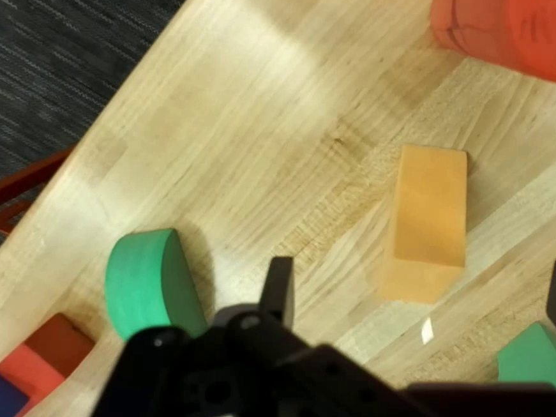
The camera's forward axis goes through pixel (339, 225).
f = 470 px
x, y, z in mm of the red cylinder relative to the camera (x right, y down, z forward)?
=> (40, -46, 113)
